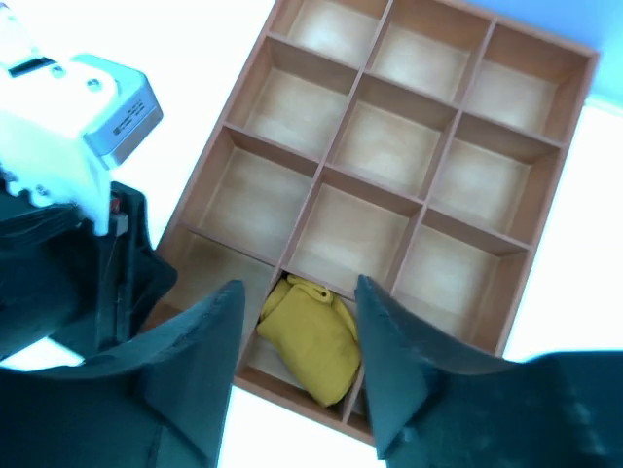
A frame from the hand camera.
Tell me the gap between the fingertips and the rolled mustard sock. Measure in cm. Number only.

13.2

